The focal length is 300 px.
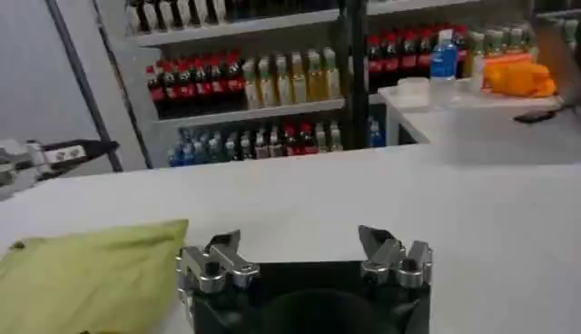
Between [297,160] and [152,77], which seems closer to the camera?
[297,160]

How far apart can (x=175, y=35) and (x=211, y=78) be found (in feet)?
0.694

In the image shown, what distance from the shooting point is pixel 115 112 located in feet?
6.331

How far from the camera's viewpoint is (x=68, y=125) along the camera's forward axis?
6.480 feet

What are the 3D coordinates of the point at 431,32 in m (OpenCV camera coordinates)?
(0.582, -0.594, 1.261)

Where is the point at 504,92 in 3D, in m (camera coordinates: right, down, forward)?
(0.626, -0.240, 0.886)

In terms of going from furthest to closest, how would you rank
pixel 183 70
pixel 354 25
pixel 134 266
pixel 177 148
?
pixel 177 148 > pixel 183 70 > pixel 354 25 > pixel 134 266

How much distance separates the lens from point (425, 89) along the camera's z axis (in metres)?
1.000

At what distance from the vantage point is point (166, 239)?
435 millimetres

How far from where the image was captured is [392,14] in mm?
1403

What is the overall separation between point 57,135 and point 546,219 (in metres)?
2.535

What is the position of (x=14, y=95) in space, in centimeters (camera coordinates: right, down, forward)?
(-178.0, -49.1, 190.0)

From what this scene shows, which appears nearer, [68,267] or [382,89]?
[68,267]

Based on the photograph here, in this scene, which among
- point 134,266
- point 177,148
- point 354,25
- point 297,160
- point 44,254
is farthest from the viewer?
point 177,148

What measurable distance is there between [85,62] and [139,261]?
6.326 ft

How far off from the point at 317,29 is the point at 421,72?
56.2 centimetres

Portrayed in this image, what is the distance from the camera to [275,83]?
131.3 centimetres

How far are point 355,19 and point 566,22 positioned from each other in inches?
34.58

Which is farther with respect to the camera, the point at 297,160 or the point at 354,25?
the point at 354,25

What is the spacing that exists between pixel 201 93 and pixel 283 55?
1.318ft

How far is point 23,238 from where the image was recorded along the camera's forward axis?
0.499 meters

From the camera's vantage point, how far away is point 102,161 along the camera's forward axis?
81.20 inches

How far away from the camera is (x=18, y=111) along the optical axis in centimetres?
194.4
